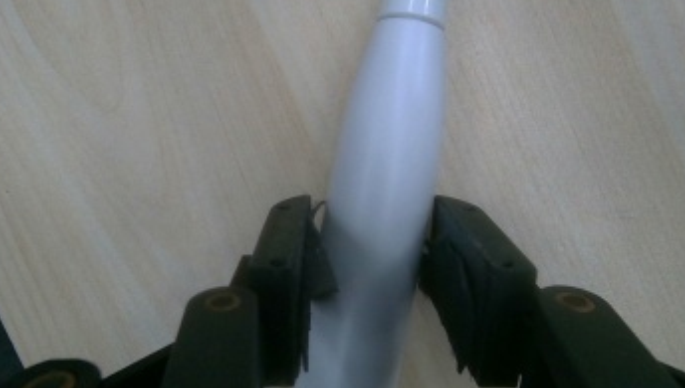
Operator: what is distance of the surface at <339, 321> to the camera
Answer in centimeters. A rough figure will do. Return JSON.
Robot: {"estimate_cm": 9}
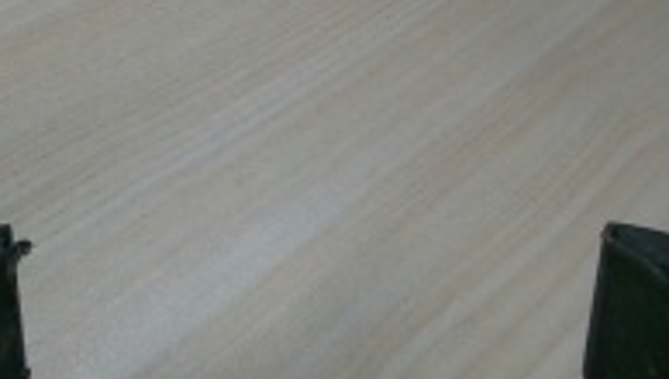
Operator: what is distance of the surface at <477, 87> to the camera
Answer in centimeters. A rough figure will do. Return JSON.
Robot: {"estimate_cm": 20}
